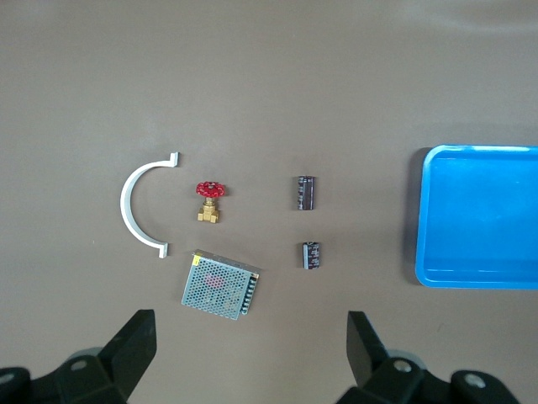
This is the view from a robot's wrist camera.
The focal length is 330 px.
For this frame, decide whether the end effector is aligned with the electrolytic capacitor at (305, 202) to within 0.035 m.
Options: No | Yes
No
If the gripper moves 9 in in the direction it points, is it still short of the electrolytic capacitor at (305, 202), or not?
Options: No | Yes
Yes
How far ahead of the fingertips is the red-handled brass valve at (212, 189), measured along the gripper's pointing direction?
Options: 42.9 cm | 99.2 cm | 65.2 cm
42.9 cm
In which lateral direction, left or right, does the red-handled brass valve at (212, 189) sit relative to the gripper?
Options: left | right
left
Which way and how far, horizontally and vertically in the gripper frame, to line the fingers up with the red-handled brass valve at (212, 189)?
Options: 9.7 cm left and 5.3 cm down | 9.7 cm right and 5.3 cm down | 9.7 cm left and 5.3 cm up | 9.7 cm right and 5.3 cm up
9.7 cm left and 5.3 cm up
